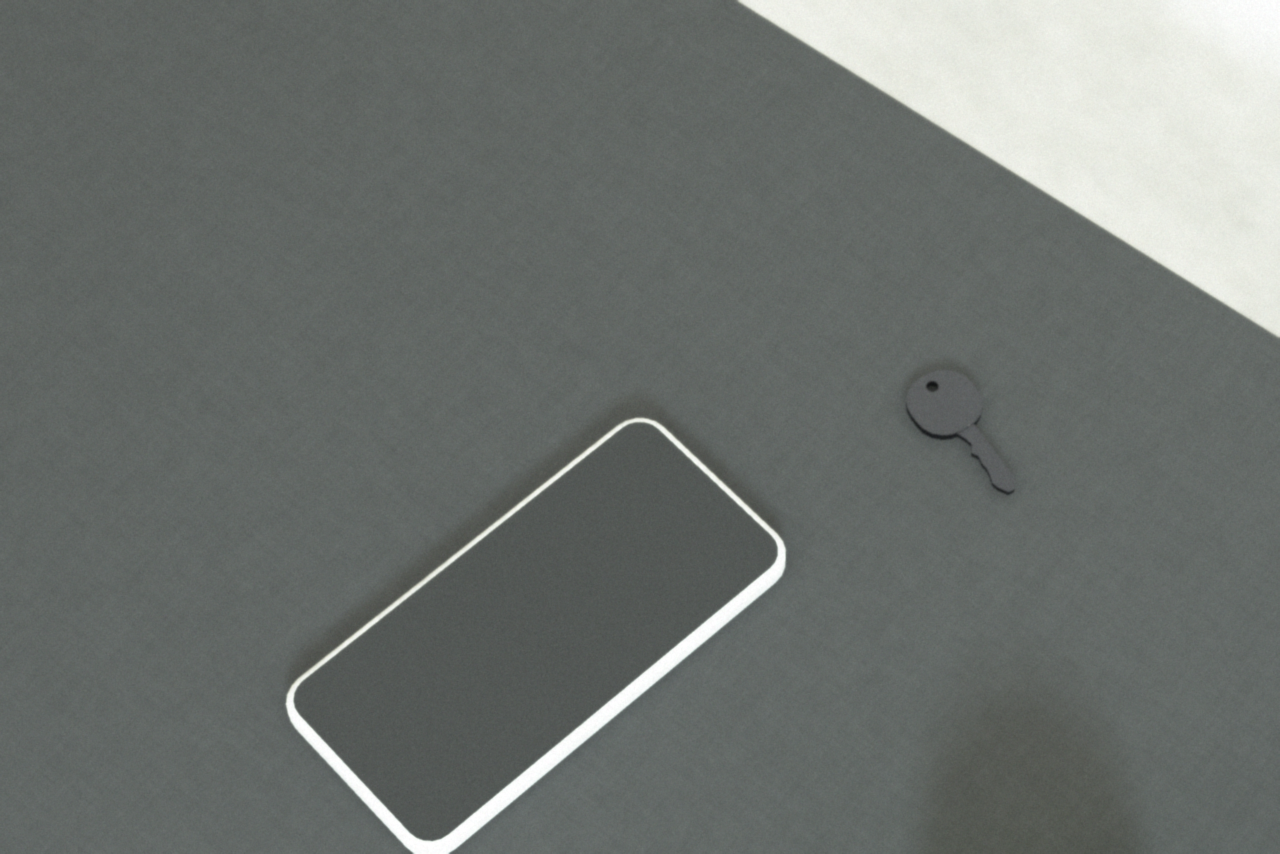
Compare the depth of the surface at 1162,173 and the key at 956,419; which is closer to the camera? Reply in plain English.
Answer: That's the key at 956,419.
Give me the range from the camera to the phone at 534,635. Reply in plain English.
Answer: 0.932 m.
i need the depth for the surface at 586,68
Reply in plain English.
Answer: The depth is 1.048 m.
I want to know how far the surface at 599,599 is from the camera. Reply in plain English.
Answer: Looks like 0.937 m.
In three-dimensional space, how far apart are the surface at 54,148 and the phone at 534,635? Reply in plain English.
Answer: Looks like 0.250 m.
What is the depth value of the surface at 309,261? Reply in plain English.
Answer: 1.012 m, roughly.
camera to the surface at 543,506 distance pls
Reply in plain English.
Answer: I'd say 0.954 m.
